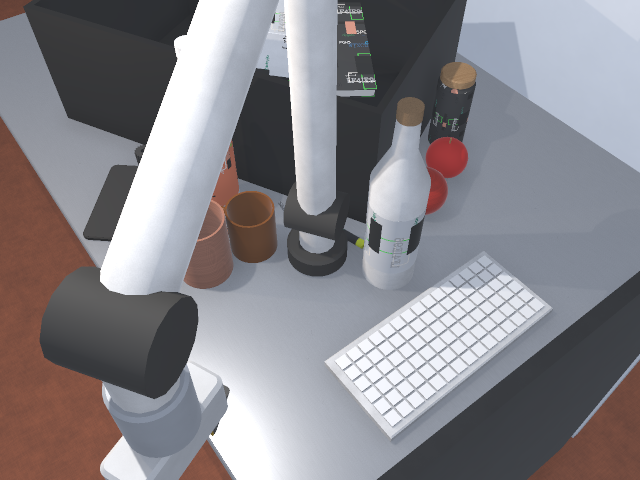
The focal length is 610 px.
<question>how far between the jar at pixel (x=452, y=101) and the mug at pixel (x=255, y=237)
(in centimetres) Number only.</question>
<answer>38.9</answer>
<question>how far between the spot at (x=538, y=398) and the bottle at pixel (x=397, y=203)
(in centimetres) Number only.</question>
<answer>29.6</answer>
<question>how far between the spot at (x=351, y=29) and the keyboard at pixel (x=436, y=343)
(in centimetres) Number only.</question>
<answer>50.1</answer>
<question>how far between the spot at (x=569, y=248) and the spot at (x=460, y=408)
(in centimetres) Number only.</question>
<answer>32.6</answer>
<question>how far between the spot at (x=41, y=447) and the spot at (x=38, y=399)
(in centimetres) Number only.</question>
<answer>14.6</answer>
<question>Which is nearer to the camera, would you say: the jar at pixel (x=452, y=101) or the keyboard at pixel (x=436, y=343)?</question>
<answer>keyboard</answer>
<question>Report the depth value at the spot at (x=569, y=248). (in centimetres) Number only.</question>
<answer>93.2</answer>
